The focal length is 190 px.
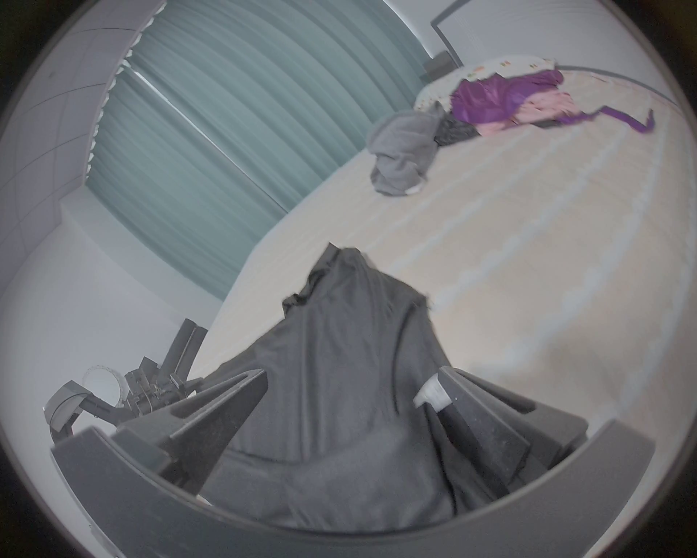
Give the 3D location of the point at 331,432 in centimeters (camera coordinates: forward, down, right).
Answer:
(14.7, 14.6, -1.6)

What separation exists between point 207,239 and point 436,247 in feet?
7.21

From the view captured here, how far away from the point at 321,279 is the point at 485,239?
0.808ft

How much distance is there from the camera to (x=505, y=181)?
18.4cm

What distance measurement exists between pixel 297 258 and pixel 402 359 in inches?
16.06

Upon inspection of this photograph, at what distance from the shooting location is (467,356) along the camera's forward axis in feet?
0.41

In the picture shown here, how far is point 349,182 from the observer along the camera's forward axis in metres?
0.65

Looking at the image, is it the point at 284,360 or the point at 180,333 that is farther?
the point at 180,333

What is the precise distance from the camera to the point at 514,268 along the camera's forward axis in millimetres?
132

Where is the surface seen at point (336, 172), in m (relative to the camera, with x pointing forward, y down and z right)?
(1.031, -0.634, -0.070)

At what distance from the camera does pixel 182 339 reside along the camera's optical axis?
1585mm

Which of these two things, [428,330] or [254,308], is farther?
[254,308]

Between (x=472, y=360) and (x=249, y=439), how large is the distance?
0.30 metres

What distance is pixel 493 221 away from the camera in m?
0.17

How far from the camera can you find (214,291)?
2138 mm

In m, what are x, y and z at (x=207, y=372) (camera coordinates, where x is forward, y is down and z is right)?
(0.488, 0.309, -0.463)

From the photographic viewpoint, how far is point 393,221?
11.68 inches

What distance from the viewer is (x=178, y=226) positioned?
4.950 ft

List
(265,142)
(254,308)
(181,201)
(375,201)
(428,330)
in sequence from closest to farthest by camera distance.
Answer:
1. (428,330)
2. (375,201)
3. (254,308)
4. (265,142)
5. (181,201)

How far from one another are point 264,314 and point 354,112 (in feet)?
4.82

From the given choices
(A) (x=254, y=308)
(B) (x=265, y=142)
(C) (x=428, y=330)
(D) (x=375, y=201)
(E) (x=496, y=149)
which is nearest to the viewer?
(C) (x=428, y=330)

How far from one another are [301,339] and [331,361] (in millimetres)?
73

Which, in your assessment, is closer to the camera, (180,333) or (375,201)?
(375,201)
